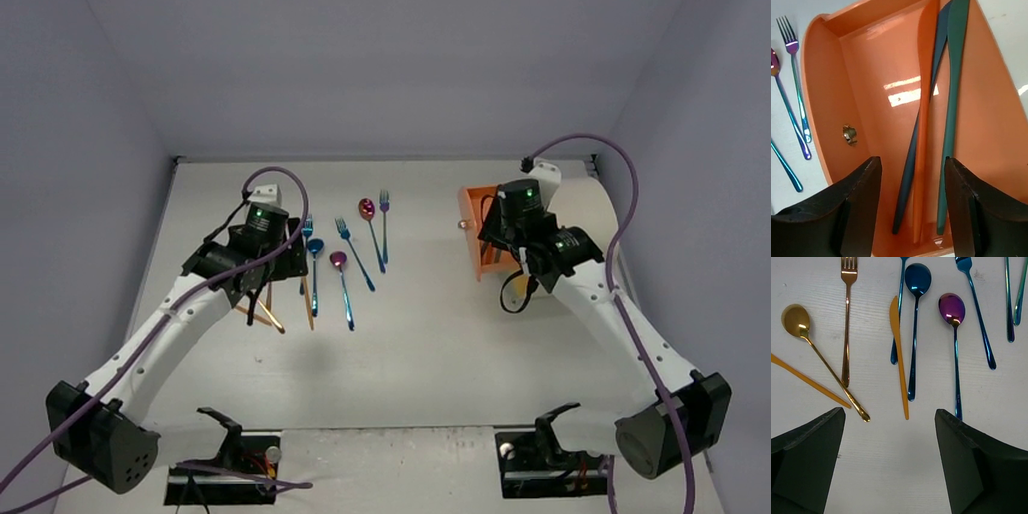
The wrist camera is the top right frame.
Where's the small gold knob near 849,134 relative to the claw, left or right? Left.
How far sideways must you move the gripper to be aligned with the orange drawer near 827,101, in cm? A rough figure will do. Left: 5cm.
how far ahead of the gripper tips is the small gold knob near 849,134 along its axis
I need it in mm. 32mm.
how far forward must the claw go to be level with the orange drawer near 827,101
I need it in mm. 39mm.
